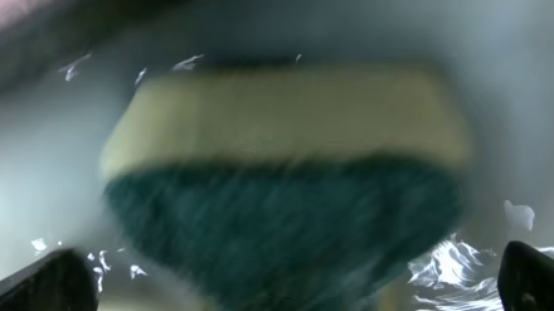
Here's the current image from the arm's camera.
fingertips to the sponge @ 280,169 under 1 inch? no
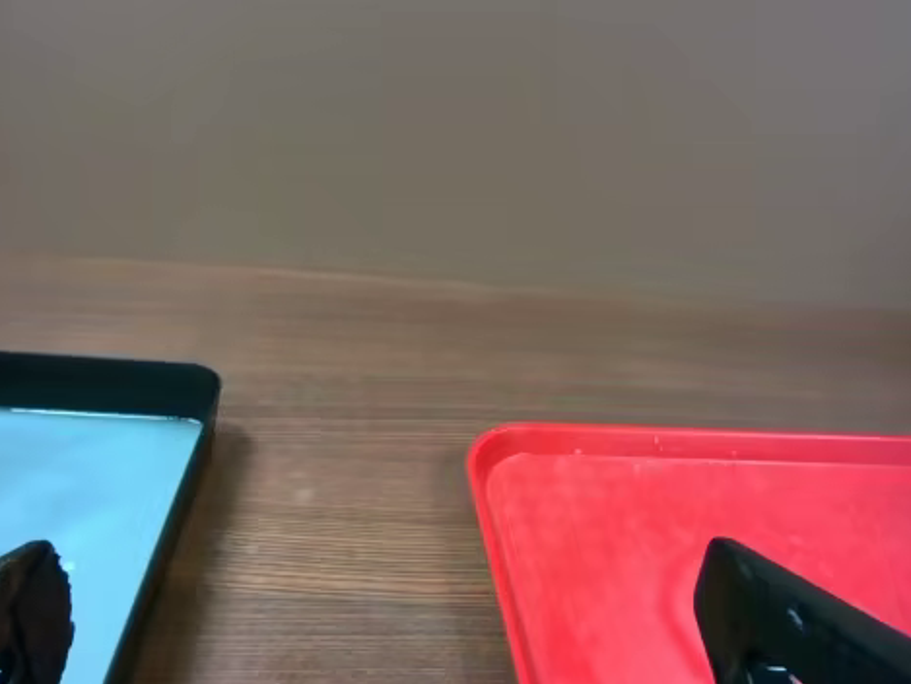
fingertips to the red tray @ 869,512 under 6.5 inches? no
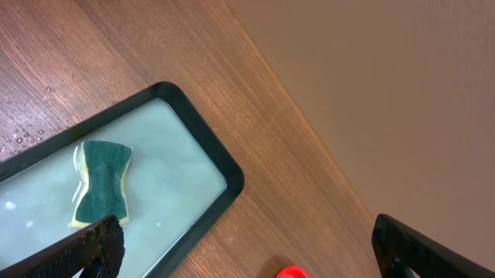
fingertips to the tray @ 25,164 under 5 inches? no
